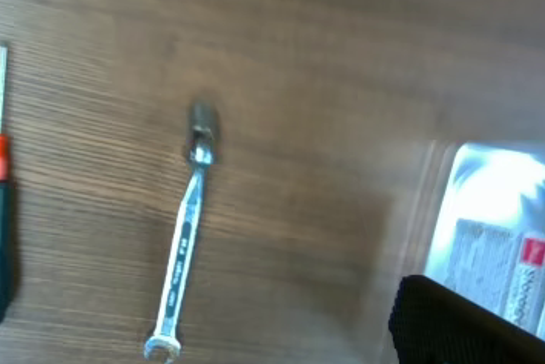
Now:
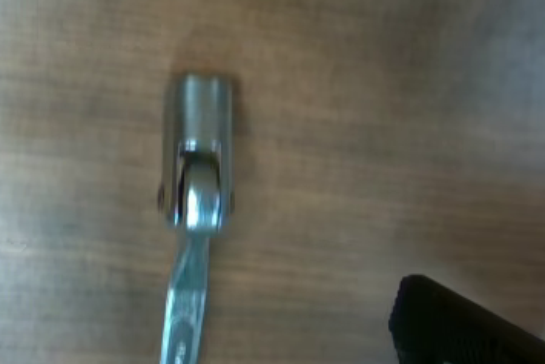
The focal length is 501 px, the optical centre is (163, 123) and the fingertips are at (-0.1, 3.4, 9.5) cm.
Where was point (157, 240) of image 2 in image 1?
[172, 191]
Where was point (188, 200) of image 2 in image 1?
[196, 150]
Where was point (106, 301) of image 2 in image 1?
[142, 226]
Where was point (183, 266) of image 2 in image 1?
[191, 186]
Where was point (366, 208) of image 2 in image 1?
[274, 184]
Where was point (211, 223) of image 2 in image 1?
[206, 162]
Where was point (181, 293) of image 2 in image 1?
[188, 205]
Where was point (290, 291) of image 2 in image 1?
[237, 228]
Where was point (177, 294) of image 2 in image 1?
[186, 205]
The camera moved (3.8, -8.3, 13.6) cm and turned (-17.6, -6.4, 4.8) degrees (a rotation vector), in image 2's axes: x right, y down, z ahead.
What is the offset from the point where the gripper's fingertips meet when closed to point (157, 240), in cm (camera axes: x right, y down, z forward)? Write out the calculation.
In image 1: (172, 191)
Lens distortion: small
Corrected for the turn = (172, 191) rotated by (17.6, 6.4, -4.8) degrees = (228, 32)
Disparity in y = 32 − 240 = -208 px
Pixels from centre = 32 − 123 = -91 px
Depth = (focal length × move down − pixels from centre × move ahead) ÷ disparity = (501 × (-8.3) − (-91) × 13.6) ÷ (-208) = (-4158.3 − (-1237.6)) ÷ (-208) = -2920.7 ÷ (-208) = 14.0 cm
Right of the camera = (x − centre x) × depth ÷ focal length = (157 − 163) × 14.0 ÷ 501 = -0.2 cm
Down from the camera = (y − centre y) × depth ÷ focal length = (240 − 123) × 14.0 ÷ 501 = 3.3 cm
Offset = (right, down, depth) − fingertips = (-0.2, 3.3, 14.0) − (-0.1, 3.4, 9.5) = (-0.1, -0.1, 4.5) cm
Is that point where the fingertips would close? no
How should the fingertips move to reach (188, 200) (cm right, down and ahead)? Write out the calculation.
In image 1: (196, 150)
Lens distortion: small
Corrected for the turn = (196, 150) rotated by (17.6, 6.4, -4.8) degrees = (251, -13)
Disparity in y = -13 − 200 = -213 px
Pixels from centre = -13 − 123 = -136 px
Depth = (focal length × move down − pixels from centre × move ahead) ÷ disparity = (501 × (-8.3) − (-136) × 13.6) ÷ (-213) = (-4158.3 − (-1849.6)) ÷ (-213) = -2308.7 ÷ (-213) = 10.8 cm
Right of the camera = (x − centre x) × depth ÷ focal length = (188 − 163) × 10.8 ÷ 501 = 0.5 cm
Down from the camera = (y − centre y) × depth ÷ focal length = (200 − 123) × 10.8 ÷ 501 = 1.7 cm
Offset = (right, down, depth) − fingertips = (0.5, 1.7, 10.8) − (-0.1, 3.4, 9.5) = (0.6, -1.7, 1.3) cm
Is that point where the fingertips would close? no
